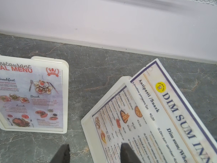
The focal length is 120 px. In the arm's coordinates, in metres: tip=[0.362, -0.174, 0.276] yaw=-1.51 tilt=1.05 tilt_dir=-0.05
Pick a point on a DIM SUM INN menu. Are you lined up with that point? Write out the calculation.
DIM SUM INN menu: pixel (179, 125)
Spot straight below the gripper: (73, 161)
Offset right in the picture ≈ 0.108 m
Offset up in the picture ≈ 0.027 m
Picture right, in the arm's axes = (cos(yaw), sin(yaw)) = (cos(-1.51), sin(-1.51)) = (0.061, -0.998)
Picture up, in the arm's axes = (-sin(yaw), cos(yaw)) = (0.998, 0.061)
Move = offset right × picture right + offset up × picture up = 0.108 × (0.061, -0.998) + 0.027 × (0.998, 0.061) = (0.034, -0.106) m
New position = tip + move = (0.362, -0.174) + (0.034, -0.106) = (0.396, -0.280) m
Distance to move = √(0.034² + (-0.106)²) = 0.111 m
Lined up (within 0.02 m)? 0.111 ≥ 0.02, so no
